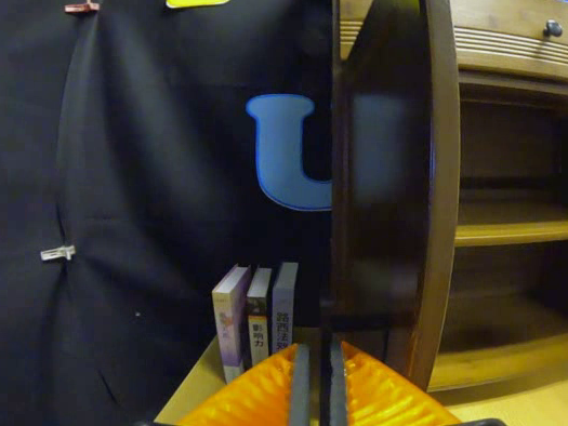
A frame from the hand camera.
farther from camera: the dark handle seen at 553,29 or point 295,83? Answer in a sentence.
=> Between the dark handle seen at 553,29 and point 295,83, the object deeper in the scene is point 295,83.
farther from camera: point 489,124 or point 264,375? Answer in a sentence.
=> Between point 489,124 and point 264,375, the object deeper in the scene is point 489,124.
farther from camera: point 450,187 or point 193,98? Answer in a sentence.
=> Between point 450,187 and point 193,98, the object deeper in the scene is point 193,98.
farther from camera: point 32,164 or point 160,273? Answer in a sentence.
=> Between point 32,164 and point 160,273, the object deeper in the scene is point 160,273.
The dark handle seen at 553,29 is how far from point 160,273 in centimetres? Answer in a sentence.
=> The distance separating point 160,273 and the dark handle seen at 553,29 is roughly 100.6cm.
